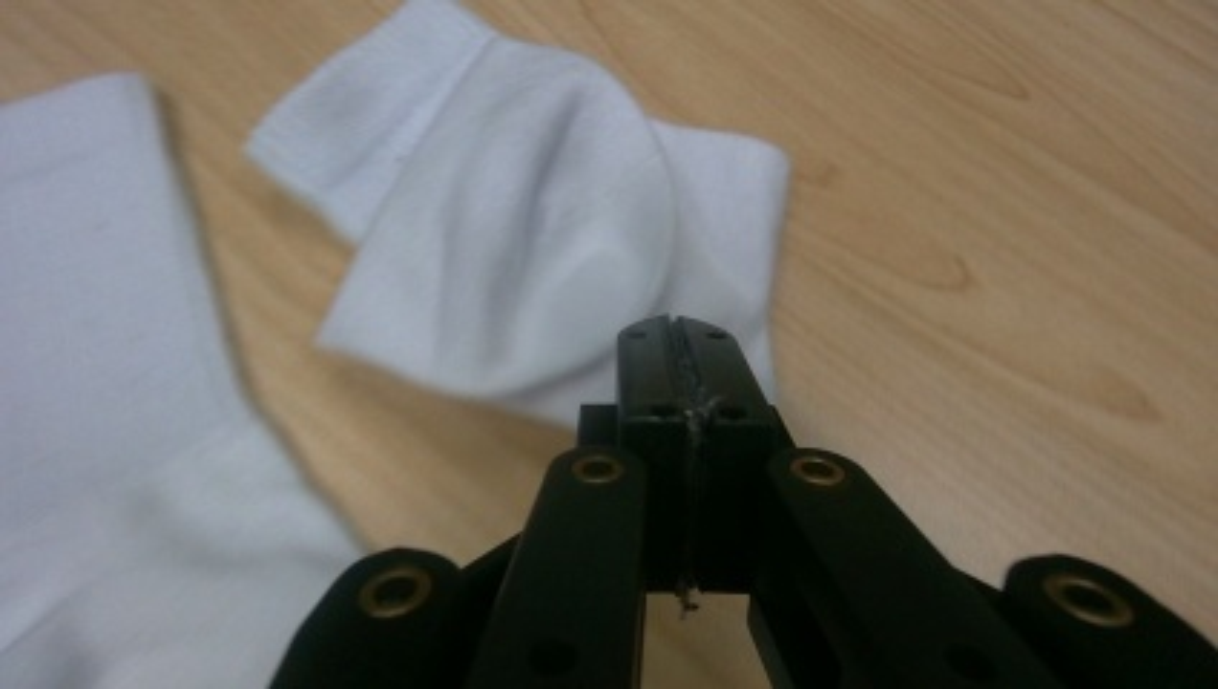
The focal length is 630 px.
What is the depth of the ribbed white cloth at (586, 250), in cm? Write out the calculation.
Real size ≈ 13.0 cm
Endpoints: (260, 124), (766, 320)
Size in the image = √((766 - 260)² + (320 - 124)²) = 543 px
Depth = focal length · real size / size in the image = 630 · 13.0 / 543 = 15.1 cm
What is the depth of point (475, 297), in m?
0.13
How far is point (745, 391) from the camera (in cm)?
8.5
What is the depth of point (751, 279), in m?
0.15
